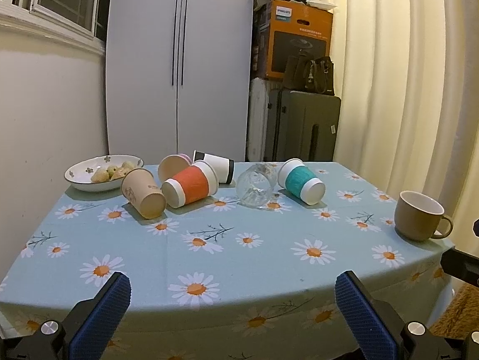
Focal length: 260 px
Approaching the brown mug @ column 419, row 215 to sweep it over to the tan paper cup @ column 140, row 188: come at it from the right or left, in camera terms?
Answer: right
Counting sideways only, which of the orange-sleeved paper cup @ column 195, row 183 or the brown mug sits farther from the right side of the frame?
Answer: the orange-sleeved paper cup
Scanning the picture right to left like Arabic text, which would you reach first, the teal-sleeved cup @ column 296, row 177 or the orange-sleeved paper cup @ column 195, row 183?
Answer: the teal-sleeved cup
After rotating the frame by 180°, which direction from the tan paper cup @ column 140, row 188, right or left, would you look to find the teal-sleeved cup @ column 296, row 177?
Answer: left
